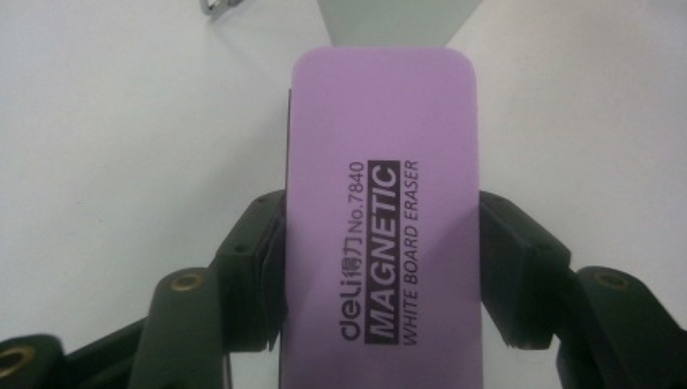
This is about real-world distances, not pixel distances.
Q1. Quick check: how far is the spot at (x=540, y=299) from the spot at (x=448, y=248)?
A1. ~0.8 in

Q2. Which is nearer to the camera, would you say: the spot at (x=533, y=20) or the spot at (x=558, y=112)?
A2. the spot at (x=558, y=112)

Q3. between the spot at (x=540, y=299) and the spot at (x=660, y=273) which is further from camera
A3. It's the spot at (x=660, y=273).

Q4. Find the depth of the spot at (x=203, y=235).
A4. Somewhere near 6.8 in.

